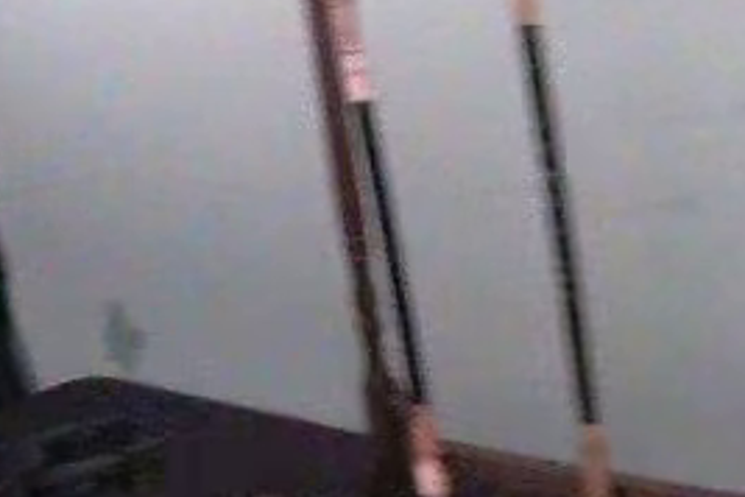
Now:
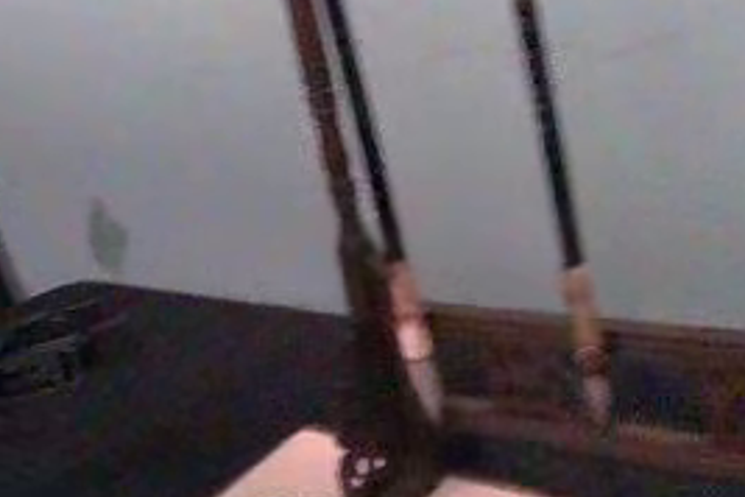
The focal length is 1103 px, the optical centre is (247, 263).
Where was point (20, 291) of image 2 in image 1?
[32, 382]
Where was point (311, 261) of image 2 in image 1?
[327, 379]
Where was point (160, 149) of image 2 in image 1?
[187, 260]
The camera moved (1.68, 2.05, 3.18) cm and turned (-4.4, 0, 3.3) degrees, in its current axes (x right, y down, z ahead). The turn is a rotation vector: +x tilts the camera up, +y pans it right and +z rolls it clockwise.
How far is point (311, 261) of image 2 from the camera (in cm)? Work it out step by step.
Match in image 1: (327, 379)
Lens distortion: small
Corrected for the turn = (327, 379) rotated by (4.4, 0, -3.3) degrees = (331, 289)
Parallax in y = 289 - 261 = 28 px
Pixels from centre = 289 - 263 = 26 px
Depth = (focal length · move down - pixels from centre · move ahead) / parallax = (1103 · 2.05 - 26 · 3.18) / 28 = (2261.15 - 82.68) / 28 = 2178.47 / 28 = 77.8 cm
